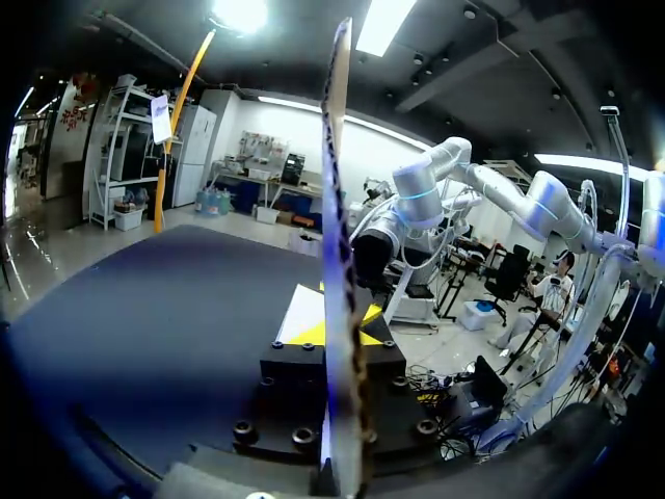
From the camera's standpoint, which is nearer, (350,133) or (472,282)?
(472,282)

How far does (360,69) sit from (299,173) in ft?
7.804

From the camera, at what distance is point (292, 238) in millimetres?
2549

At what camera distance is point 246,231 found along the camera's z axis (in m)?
3.218

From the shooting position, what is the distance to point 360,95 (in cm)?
388.4

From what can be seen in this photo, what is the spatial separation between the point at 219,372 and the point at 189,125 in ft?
13.849

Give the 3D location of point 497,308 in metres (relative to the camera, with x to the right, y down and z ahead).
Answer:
(2.347, 0.930, 2.426)

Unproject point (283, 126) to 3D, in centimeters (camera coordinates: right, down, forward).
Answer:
(-116.2, -267.2, 439.4)

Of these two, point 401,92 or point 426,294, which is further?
point 401,92

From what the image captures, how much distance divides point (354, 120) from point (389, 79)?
4.387 ft

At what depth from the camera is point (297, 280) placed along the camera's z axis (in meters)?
0.546

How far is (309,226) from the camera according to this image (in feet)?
14.287

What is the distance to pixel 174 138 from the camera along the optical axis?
2.583 m

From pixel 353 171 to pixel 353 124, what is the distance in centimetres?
112.4

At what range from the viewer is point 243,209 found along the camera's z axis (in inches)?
167.05

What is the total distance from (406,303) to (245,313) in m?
1.636

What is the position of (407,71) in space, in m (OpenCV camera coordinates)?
(1.201, -2.820, 2.616)

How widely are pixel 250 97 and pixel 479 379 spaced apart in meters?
5.905

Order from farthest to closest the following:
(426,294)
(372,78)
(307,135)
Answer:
(307,135) > (372,78) > (426,294)

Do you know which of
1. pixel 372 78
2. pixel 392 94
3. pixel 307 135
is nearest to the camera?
pixel 372 78

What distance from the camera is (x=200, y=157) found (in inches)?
138.29

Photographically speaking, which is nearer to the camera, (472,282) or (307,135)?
(472,282)

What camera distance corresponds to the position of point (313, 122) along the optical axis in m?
4.416
